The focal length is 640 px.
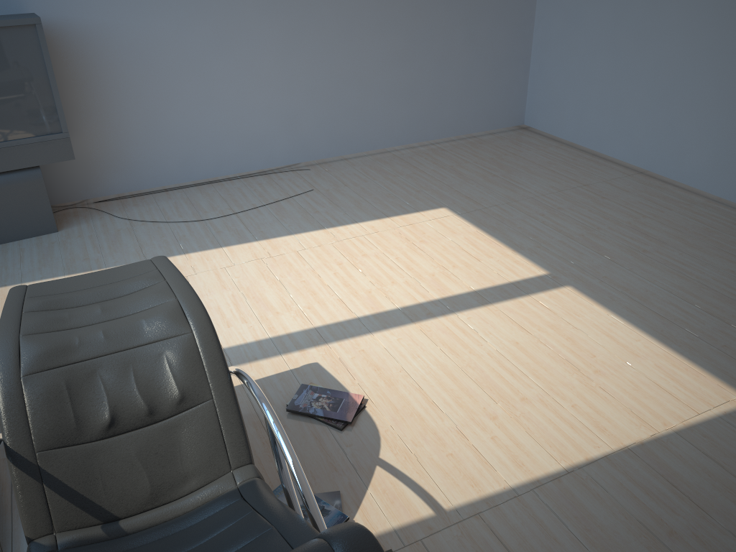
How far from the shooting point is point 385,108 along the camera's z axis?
597 centimetres

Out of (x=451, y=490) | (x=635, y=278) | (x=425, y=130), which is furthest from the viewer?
(x=425, y=130)

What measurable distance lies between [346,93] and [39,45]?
250cm

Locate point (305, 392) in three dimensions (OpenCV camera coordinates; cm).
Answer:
(-29, 54, 296)

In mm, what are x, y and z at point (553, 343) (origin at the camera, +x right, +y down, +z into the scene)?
(965, 351, 3325)

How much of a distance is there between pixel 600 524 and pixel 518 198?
3.16 m

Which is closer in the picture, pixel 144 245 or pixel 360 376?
pixel 360 376

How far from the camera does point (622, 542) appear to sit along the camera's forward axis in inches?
88.8

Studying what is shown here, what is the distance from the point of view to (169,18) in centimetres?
482

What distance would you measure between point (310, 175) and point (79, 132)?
6.15 ft

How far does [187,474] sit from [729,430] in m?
2.24

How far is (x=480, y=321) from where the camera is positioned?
3517 mm

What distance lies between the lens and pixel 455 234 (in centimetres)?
451

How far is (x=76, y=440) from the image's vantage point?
2.02 meters

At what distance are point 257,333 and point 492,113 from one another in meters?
4.12

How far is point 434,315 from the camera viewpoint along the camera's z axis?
3583 millimetres

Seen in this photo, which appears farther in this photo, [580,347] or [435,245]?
[435,245]

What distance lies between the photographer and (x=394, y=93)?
5.94 meters

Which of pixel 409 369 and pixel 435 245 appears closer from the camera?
pixel 409 369

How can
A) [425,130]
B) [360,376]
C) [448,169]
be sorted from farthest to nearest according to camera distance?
[425,130] → [448,169] → [360,376]

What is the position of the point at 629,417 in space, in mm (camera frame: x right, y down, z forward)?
(1159, 625, 2821)

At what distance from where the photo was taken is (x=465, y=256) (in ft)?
13.8

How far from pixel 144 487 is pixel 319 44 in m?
4.32
